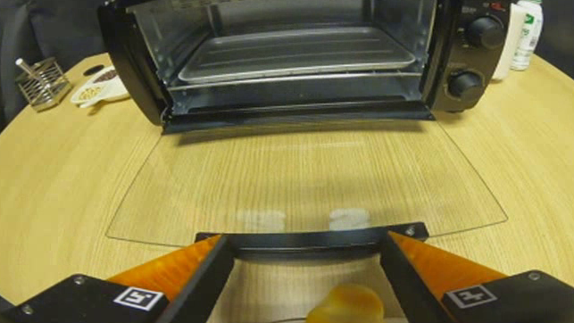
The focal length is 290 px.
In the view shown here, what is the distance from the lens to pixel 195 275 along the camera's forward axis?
112 mm

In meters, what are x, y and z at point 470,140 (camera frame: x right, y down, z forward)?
(0.206, -0.024, 0.283)

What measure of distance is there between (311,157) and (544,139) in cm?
30.9

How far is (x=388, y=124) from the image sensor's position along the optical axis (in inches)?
12.34

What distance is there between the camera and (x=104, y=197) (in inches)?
11.28

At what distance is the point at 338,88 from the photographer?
29.8cm

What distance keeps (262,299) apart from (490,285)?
169 millimetres

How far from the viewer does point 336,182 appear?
0.267 metres

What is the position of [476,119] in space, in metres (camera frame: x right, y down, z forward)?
(0.238, -0.058, 0.309)

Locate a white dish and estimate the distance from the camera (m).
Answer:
[99, 91], 0.441 m

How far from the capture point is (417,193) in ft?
0.808

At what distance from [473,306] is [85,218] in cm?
35.3

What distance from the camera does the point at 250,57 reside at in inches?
12.63

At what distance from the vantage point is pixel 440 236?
0.213 meters

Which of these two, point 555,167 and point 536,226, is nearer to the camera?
point 536,226

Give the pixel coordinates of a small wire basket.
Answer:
(42,82)

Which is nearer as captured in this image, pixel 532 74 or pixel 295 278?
pixel 295 278

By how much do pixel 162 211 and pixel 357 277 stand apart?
19.2 centimetres

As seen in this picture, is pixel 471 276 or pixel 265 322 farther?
pixel 265 322
